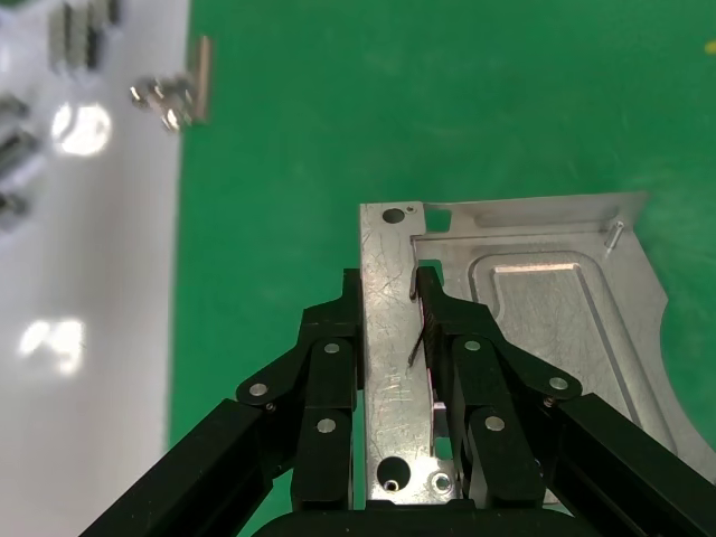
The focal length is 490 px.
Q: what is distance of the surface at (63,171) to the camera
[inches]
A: approx. 17.6 inches
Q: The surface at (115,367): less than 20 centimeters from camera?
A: nope
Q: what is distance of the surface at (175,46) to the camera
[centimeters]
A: approx. 47.0 centimeters
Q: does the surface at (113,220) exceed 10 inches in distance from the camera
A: yep
